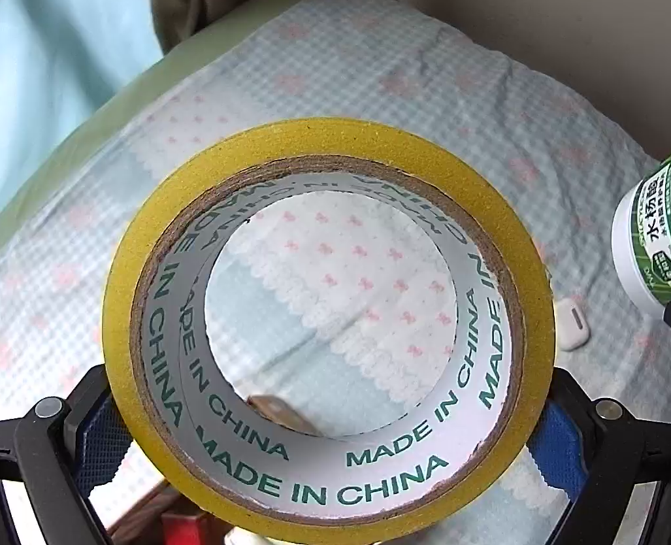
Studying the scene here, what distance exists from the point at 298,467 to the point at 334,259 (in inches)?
15.42

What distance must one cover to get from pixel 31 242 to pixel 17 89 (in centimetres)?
33.5

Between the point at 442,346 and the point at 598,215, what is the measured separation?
0.950 feet

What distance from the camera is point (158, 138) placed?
21.56 inches

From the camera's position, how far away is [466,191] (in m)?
0.075

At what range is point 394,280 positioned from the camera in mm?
477

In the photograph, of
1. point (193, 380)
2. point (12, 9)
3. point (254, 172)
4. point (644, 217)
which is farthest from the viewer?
point (12, 9)

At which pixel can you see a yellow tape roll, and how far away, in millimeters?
(148, 285), 79 millimeters

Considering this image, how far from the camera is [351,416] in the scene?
17.16 inches

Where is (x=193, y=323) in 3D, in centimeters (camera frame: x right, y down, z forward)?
(-4.0, 1.5, 10.8)

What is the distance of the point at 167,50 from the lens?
2.088ft

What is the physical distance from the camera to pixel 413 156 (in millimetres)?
75

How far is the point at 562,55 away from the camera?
0.593 m

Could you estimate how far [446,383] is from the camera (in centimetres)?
11.4

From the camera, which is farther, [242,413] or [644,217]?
[644,217]

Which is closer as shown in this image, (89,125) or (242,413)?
(242,413)

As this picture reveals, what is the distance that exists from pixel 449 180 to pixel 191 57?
69.2 centimetres

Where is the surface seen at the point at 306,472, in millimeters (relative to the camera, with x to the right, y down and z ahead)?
(-8, 55, 99)
